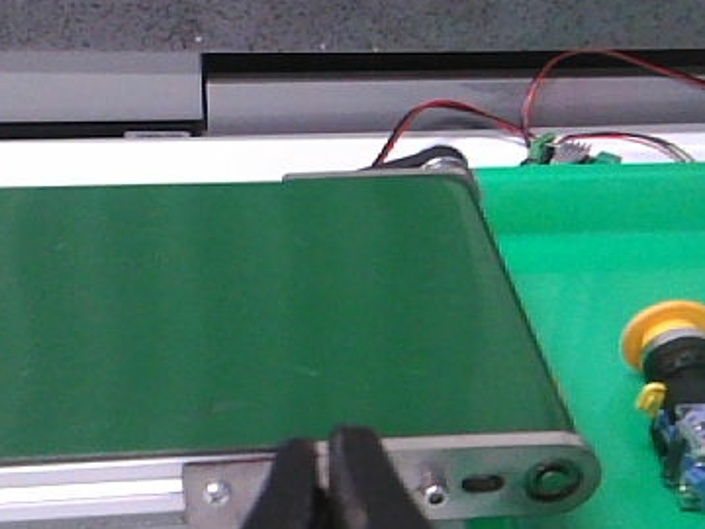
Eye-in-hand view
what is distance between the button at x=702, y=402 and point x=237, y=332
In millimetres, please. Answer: approximately 164mm
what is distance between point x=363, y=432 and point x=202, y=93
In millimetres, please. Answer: approximately 478mm
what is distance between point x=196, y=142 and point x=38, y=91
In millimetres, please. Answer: approximately 95mm
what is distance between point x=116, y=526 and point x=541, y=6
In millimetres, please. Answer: approximately 380mm
